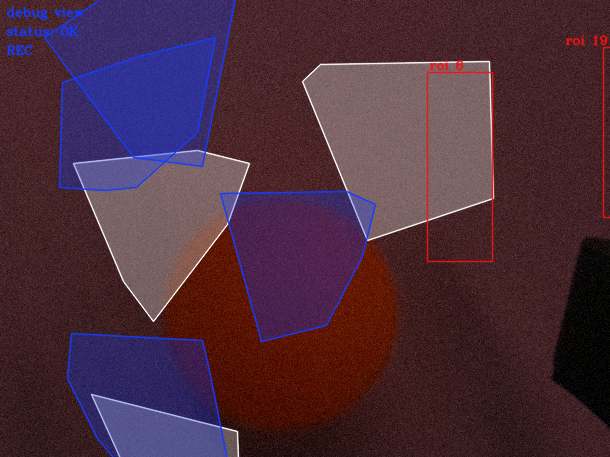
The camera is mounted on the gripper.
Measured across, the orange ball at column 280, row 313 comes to 3.8 cm.
